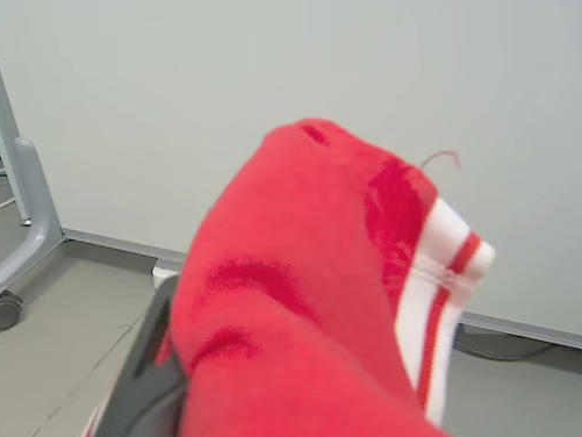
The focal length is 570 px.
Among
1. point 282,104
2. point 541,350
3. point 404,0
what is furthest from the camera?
point 541,350

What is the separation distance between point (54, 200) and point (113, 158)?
0.558 feet

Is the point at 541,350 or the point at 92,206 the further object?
the point at 92,206

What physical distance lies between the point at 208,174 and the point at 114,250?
0.33 m

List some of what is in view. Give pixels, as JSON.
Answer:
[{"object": "clothing", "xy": [304, 406]}]

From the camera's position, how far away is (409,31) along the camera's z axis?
0.58 metres

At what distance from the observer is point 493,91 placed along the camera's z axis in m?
0.59

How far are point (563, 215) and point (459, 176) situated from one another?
0.11 meters

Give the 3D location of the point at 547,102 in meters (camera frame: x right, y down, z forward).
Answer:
(0.236, -0.107, 0.578)

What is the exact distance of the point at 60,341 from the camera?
0.80 metres

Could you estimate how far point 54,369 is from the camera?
75.2 centimetres

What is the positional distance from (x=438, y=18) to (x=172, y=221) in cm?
44.4

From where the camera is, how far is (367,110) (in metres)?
0.64

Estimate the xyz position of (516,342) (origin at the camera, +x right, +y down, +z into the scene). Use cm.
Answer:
(29.6, 16.6, 79.4)

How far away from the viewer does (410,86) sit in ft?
2.01

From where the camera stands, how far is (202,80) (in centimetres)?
68.4

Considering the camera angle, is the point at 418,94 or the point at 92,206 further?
the point at 92,206

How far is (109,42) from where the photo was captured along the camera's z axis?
0.70 meters
